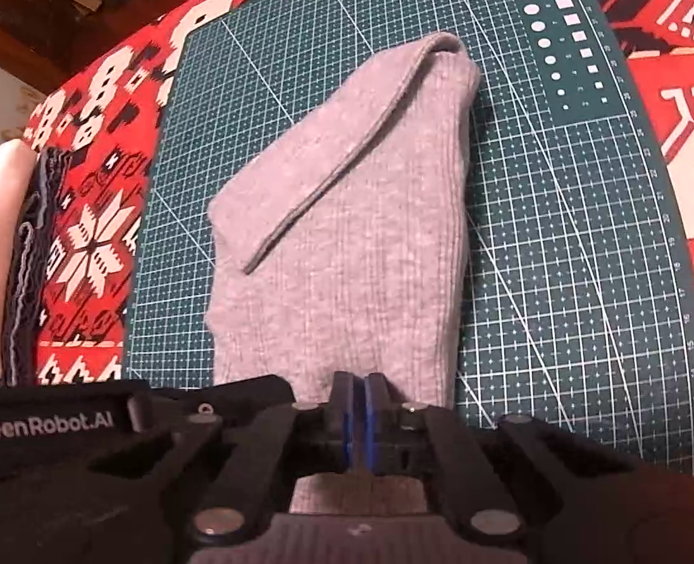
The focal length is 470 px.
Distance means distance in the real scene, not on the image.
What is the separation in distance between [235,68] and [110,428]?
26.9cm

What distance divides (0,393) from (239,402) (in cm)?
7.1

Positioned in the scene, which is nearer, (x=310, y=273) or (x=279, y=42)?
(x=310, y=273)

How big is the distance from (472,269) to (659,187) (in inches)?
3.40

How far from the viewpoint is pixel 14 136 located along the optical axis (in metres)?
1.337

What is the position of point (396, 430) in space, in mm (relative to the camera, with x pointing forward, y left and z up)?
(92, -10, -30)

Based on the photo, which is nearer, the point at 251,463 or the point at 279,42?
the point at 251,463

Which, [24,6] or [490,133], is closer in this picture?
[490,133]

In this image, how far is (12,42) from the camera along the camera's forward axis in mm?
1241

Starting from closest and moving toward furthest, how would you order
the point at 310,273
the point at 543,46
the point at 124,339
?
1. the point at 310,273
2. the point at 543,46
3. the point at 124,339

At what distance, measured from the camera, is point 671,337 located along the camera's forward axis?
0.141 metres

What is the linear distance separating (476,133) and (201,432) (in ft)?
0.579

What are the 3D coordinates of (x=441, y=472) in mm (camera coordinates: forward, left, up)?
(70, -15, -31)

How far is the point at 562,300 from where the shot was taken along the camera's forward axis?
6.49 inches

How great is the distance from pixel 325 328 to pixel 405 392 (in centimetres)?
3.6

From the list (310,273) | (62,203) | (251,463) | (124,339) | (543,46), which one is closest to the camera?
(251,463)

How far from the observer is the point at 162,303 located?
0.263 metres

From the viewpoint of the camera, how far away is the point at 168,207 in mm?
285

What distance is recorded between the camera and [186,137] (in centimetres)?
30.0

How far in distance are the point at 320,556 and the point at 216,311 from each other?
158mm

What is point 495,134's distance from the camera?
0.644ft

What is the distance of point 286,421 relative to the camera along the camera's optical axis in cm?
8.7

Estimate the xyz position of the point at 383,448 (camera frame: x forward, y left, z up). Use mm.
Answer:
(88, -7, -33)
